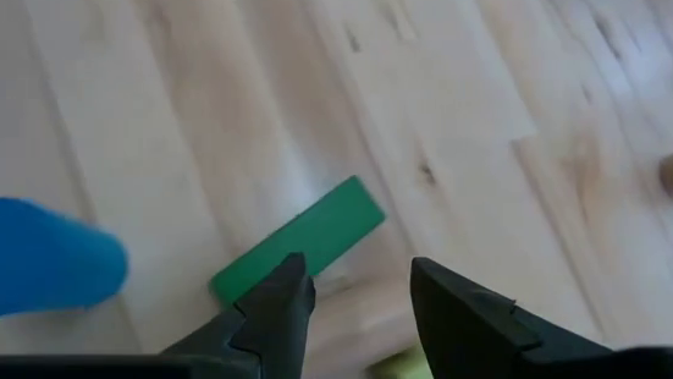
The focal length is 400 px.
From where the picture was taken, the point at (150,165) is about 166 millimetres away.
The depth of the green bar at (299,240) is 161 millimetres.
Seen from the camera, the point at (530,94) lies at a depth of 224 millimetres.
The distance from the point at (150,165) to the green bar at (299,240) is 71 millimetres.
The point at (323,147) is at a depth of 187 millimetres.
Between the point at (60,294) and the point at (176,251), the lens is nearest to the point at (60,294).
The range from the camera to the point at (271,258) is 156 millimetres.
